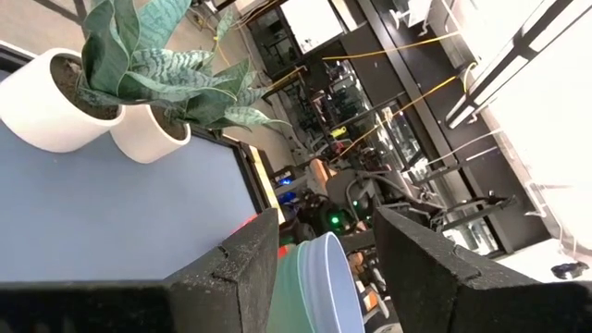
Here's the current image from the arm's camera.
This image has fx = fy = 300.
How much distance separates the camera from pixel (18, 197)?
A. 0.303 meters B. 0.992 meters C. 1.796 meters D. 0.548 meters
A
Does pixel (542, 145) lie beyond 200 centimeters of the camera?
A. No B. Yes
B
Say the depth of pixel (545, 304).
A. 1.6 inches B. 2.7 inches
A
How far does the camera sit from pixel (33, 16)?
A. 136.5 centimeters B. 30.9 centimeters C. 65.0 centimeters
A
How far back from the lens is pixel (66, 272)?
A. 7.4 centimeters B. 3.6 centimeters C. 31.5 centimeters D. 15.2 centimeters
C
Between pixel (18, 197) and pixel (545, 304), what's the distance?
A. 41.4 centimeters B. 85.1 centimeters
A
